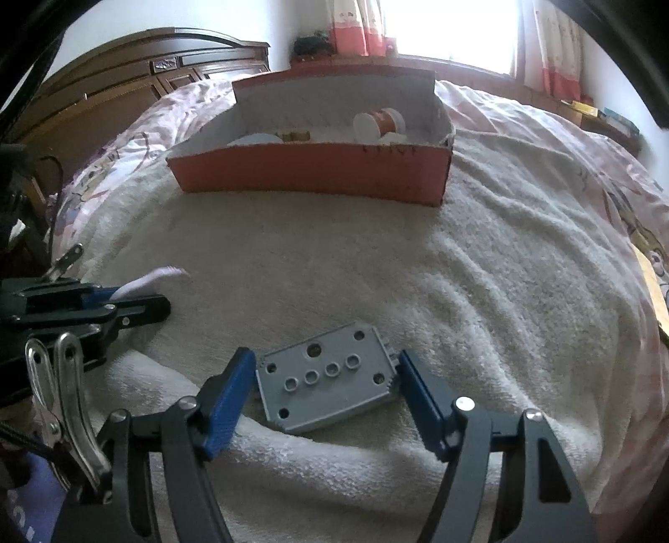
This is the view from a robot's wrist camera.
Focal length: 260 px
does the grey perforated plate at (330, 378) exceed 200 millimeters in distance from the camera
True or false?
false
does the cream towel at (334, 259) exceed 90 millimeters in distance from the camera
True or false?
true
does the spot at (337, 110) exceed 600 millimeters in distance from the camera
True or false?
false
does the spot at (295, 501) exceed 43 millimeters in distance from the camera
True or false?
true
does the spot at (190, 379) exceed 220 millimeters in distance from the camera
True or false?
false
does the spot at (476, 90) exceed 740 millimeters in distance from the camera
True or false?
false
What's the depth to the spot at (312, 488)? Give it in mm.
76
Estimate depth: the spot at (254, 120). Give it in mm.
315
